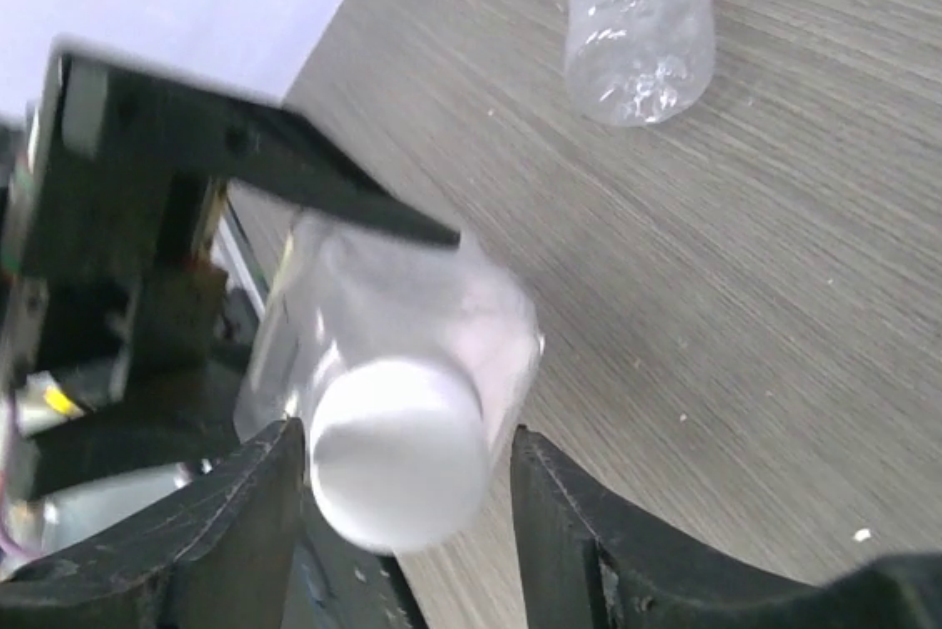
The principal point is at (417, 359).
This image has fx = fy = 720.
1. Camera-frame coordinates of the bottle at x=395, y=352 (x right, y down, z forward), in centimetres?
-0.5, -0.2, 17.3
